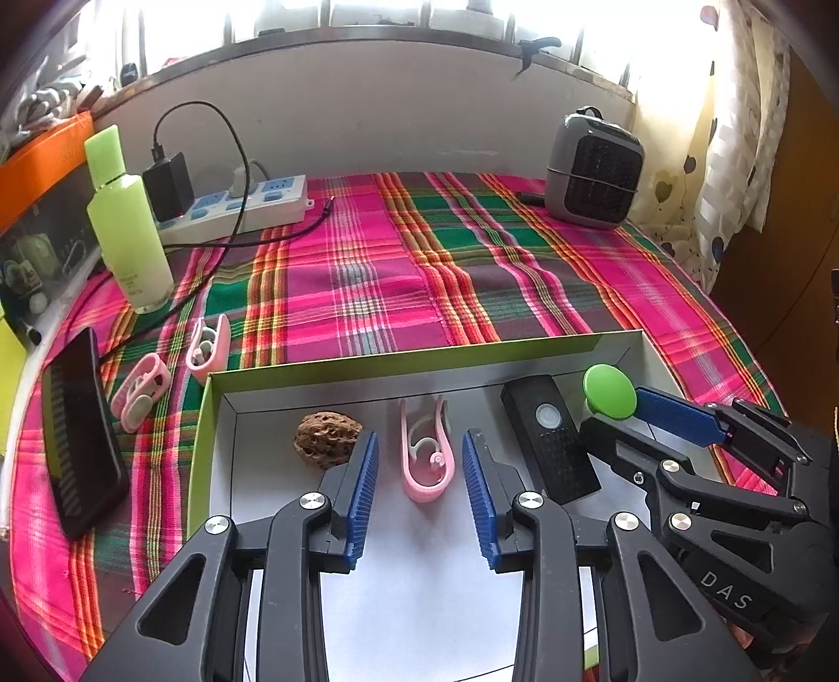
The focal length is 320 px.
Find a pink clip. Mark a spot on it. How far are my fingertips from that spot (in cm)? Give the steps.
Where the fingertips would meet: pixel (418, 440), depth ≈ 13.1 cm
Pink clip: pixel (426, 477), depth ≈ 12.6 cm
Ahead = object depth − fingertip depth = 12.6 − 13.1 = -0.5 cm
Right of the fingertips ≈ 0.3 cm
Down from the fingertips ≈ 1.5 cm
Straight-line distance = √(ahead² + right² + down²) = √((-0.5)² + 0.3² + 1.5²) = 1.6 cm
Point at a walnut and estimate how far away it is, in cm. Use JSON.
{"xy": [324, 441], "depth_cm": 12.2}
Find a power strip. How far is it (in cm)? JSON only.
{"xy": [278, 202], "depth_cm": 25.7}
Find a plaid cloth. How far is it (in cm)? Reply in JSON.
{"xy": [418, 259], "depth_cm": 24.4}
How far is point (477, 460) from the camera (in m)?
0.101
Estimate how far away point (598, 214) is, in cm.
30.7
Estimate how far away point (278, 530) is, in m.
0.066
